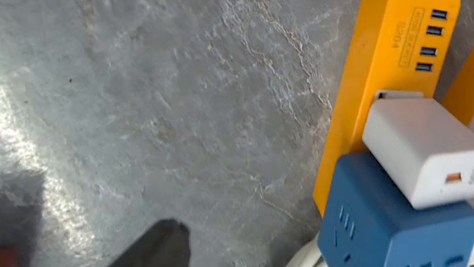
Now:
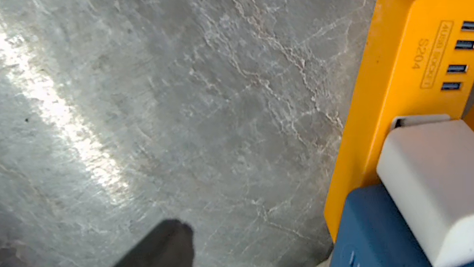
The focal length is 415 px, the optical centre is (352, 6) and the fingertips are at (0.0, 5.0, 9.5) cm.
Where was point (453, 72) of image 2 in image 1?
[425, 54]
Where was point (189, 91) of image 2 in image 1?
[206, 64]
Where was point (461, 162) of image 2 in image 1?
[432, 121]
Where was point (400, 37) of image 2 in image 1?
[382, 20]
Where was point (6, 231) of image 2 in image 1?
[36, 188]
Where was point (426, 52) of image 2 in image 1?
[403, 34]
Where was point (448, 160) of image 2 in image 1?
[421, 119]
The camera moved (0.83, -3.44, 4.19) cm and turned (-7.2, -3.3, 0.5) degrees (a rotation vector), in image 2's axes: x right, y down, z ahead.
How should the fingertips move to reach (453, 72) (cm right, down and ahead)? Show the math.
Same point in image 1: (425, 54)
Lens distortion: small
Without the rotation = (425, 54) rotated by (7.2, 3.3, -0.5) degrees = (450, 1)
Disparity in y = 1 − 72 = -71 px
Pixels from centre = 1 − 6 = -5 px
Depth = (focal length × move down − pixels from centre × move ahead) / disparity = (415 × (-3.44) − (-5) × 4.19) / (-71) = (-1427.6 − (-20.95)) / (-71) = -1406.65 / (-71) = 19.8 cm
Right of the camera ≈ 4.9 cm
Down from the camera ≈ 3.0 cm
Offset = (right, down, depth) − fingertips = (4.9, 3.0, 19.8) − (0.0, 5.0, 9.5) = (4.9, -2.0, 10.3) cm
Between the fingers? no
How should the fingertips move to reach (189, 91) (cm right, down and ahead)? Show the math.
Same point in image 1: (206, 64)
Lens distortion: small
Without the rotation = (206, 64) rotated by (7.2, 3.3, -0.5) degrees = (234, 12)
Disparity in y = 12 − 91 = -79 px
Pixels from centre = 12 − 6 = 6 px
Depth = (focal length × move down − pixels from centre × move ahead) / disparity = (415 × (-3.44) − 6 × 4.19) / (-79) = (-1427.6 − 25.14) / (-79) = -1452.74 / (-79) = 18.4 cm
Right of the camera ≈ -7.3 cm
Down from the camera ≈ 3.5 cm
Offset = (right, down, depth) − fingertips = (-7.3, 3.5, 18.4) − (0.0, 5.0, 9.5) = (-7.3, -1.5, 8.9) cm
Between the fingers? no
